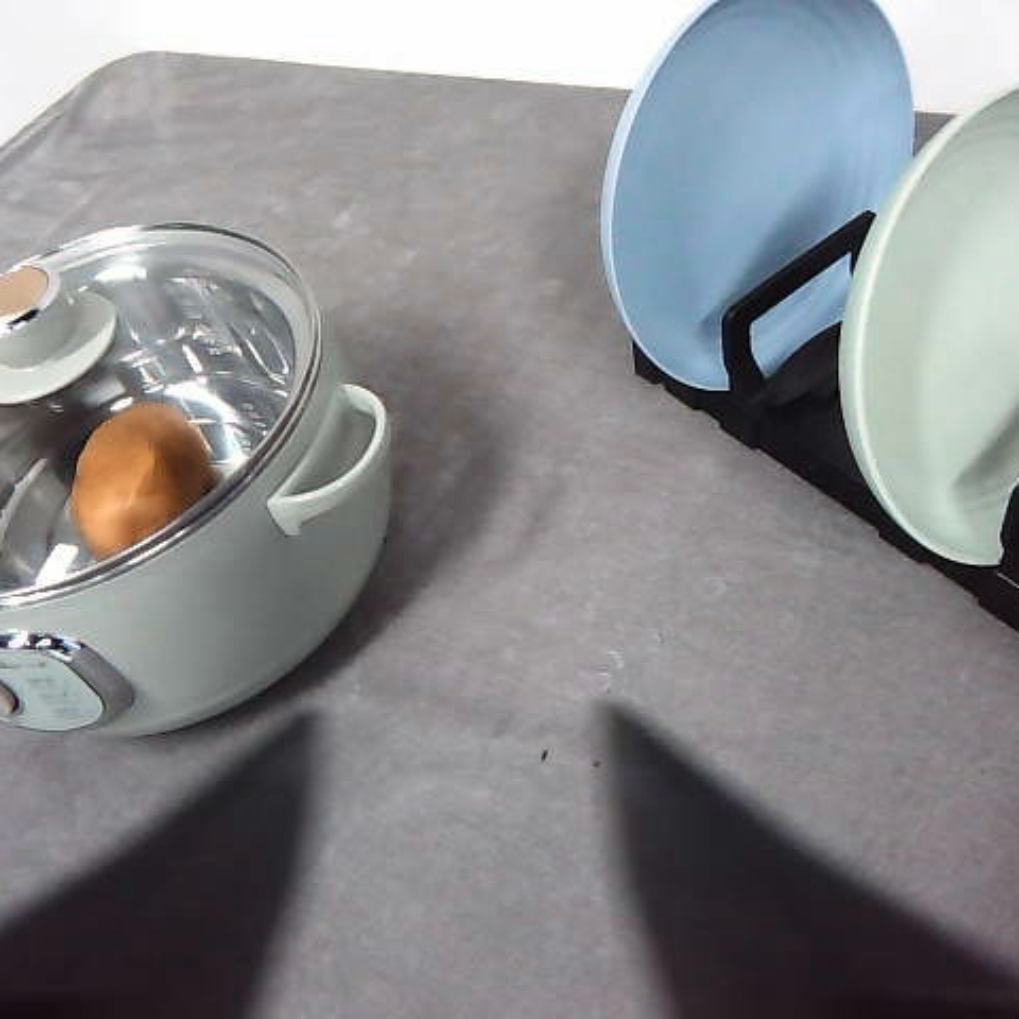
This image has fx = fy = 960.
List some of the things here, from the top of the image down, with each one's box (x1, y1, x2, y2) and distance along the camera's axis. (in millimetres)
- blue plate: [601, 0, 913, 391]; 492 mm
- orange bread roll: [70, 401, 214, 558]; 467 mm

